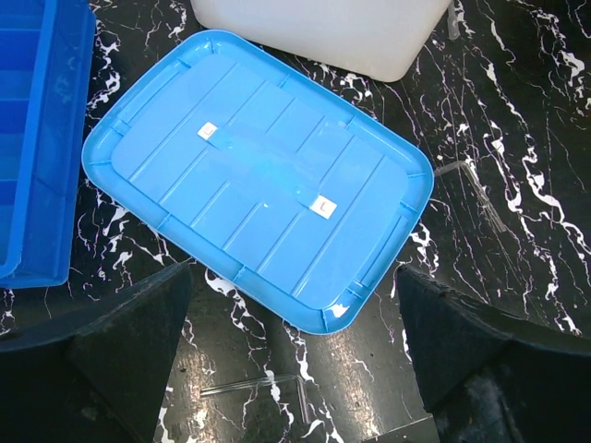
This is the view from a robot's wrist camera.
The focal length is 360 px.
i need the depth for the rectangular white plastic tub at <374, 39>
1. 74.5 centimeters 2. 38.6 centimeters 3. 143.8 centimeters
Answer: 2.
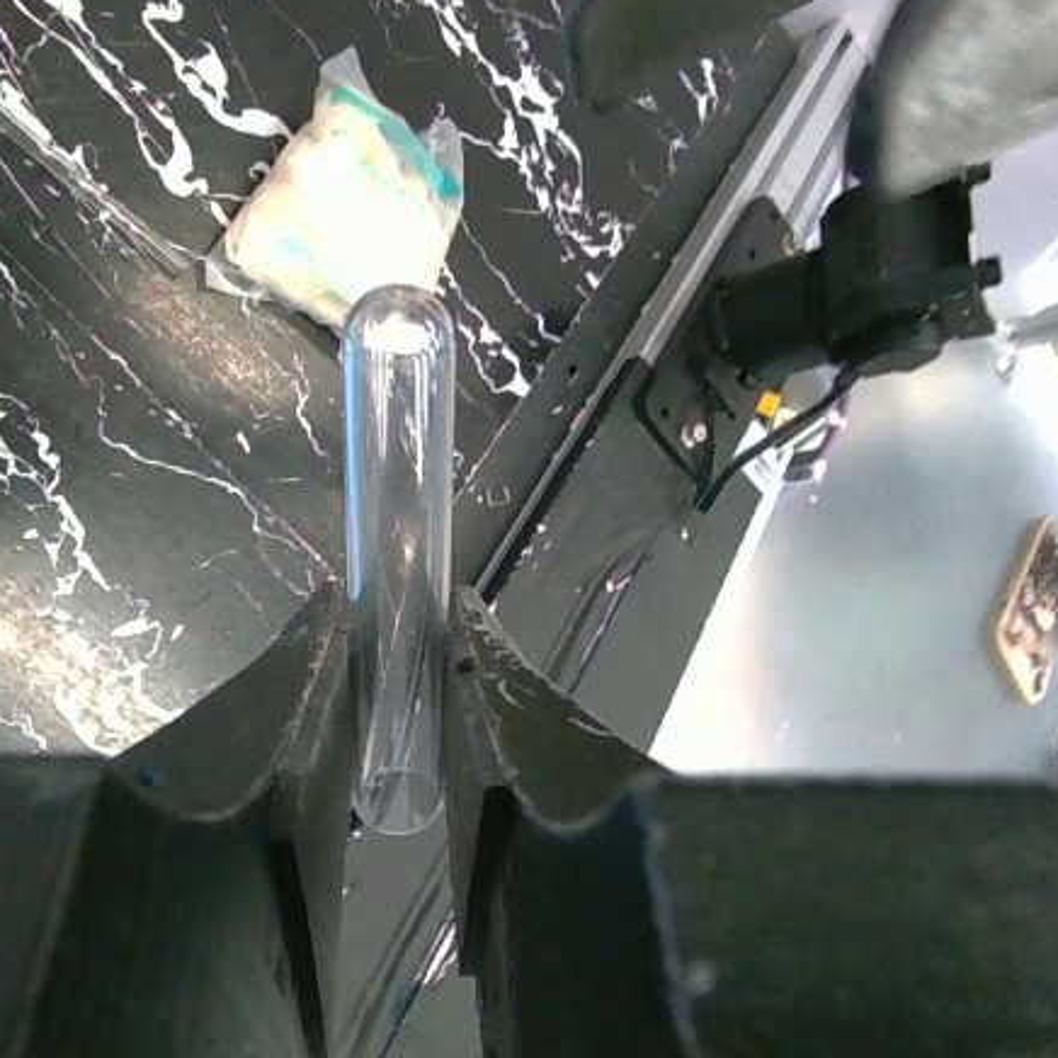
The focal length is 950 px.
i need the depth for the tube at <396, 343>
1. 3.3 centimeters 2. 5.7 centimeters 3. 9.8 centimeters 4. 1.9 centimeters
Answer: 3.
